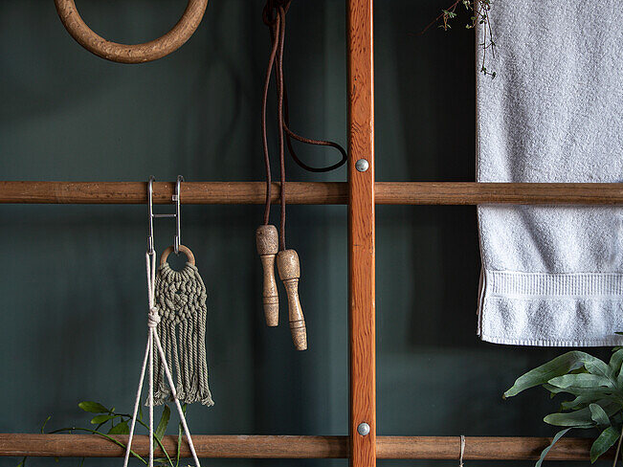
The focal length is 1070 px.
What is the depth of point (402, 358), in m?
1.800
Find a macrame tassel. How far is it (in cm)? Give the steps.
Position in the image: (182, 331)
Endpoints: (180, 245), (184, 403)
Size in the image = sqrt((184 - 180)**2 + (403 - 245)**2) = 158 px
True size ~ 24.0 cm
Distance = focal length * true size / size in the image = 1070 * 24.0 / 158 = 162.5 cm
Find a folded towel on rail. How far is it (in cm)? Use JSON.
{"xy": [588, 117], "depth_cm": 169.9}
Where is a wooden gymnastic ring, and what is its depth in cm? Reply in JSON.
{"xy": [140, 47], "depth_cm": 157.5}
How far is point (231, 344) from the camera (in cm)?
179.5
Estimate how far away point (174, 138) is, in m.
1.788
